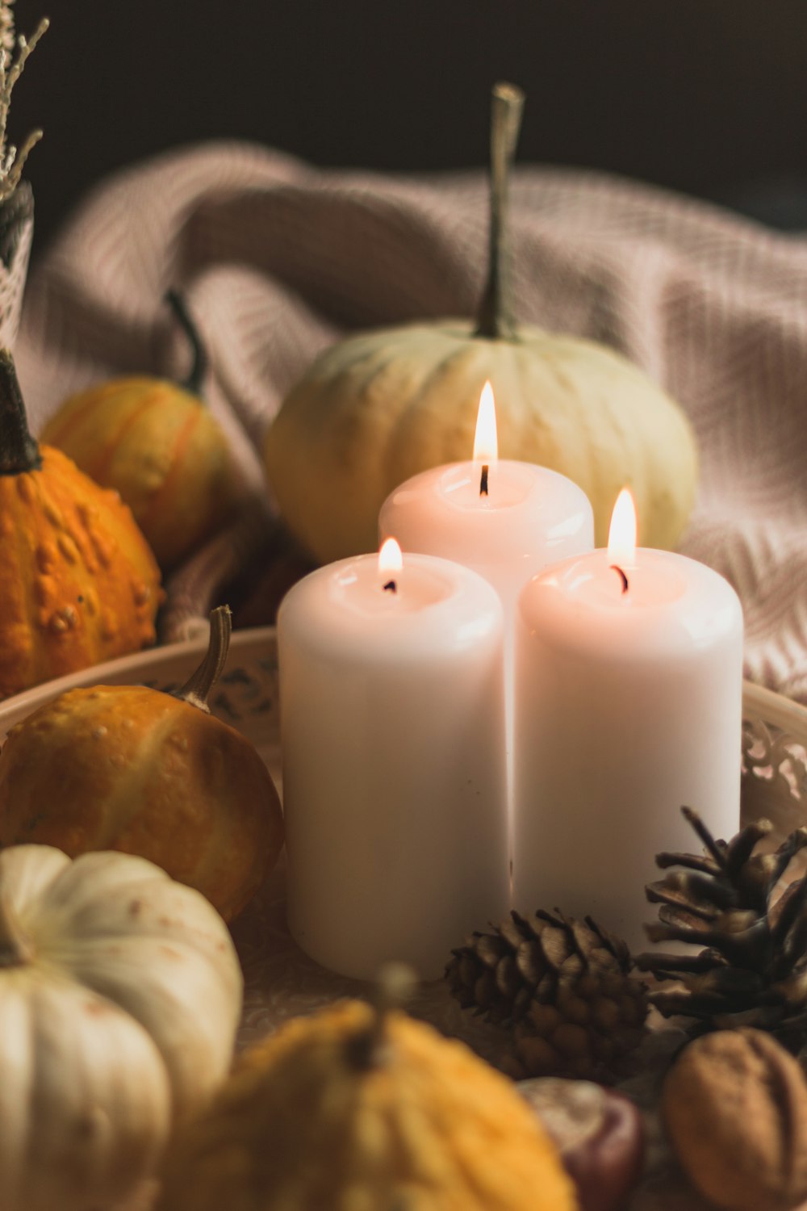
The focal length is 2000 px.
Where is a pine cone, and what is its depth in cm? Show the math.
Pixel: (554, 992)
Endpoints: (462, 946), (639, 1038)
Size in the image = √((639 − 462)² + (1038 − 946)²) = 199 px
Physical size ≈ 4.8 cm
Distance from the camera = focal length × physical size ÷ size in the image = 2000 × 4.8 ÷ 199 = 48.2 cm
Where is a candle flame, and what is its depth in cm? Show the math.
Pixel: (487, 428)
Endpoints: (485, 462), (487, 383)
Size in the image = √((487 − 485)² + (462 − 383)²) = 79 px
Physical size ≈ 2.3 cm
Distance from the camera = focal length × physical size ÷ size in the image = 2000 × 2.3 ÷ 79 = 58.2 cm
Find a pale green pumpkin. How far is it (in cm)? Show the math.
Pixel: (438, 402)
Endpoints: (268, 431), (671, 399)
Size in the image = √((671 − 268)² + (431 − 399)²) = 404 px
Physical size ≈ 13.6 cm
Distance from the camera = focal length × physical size ÷ size in the image = 2000 × 13.6 ÷ 404 = 67.3 cm
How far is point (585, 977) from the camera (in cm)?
48.1
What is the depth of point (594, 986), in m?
0.480
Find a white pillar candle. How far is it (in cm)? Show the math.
Pixel: (491, 525)
Endpoints: (484, 387), (509, 866)
Size in the image = √((509 − 484)² + (866 − 387)²) = 480 px
Physical size ≈ 13.4 cm
Distance from the camera = focal length × physical size ÷ size in the image = 2000 × 13.4 ÷ 480 = 55.8 cm
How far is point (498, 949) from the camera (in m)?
0.490
